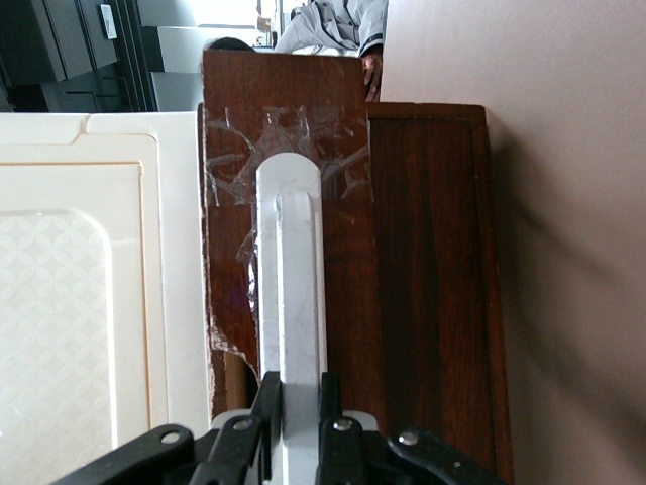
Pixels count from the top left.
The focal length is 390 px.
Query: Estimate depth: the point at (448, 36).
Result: 34.3 cm.
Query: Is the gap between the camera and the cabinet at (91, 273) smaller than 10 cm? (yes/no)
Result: No.
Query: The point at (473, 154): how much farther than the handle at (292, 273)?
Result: 14.5 cm.
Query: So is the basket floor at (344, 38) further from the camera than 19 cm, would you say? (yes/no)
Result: Can't see any basket floor.
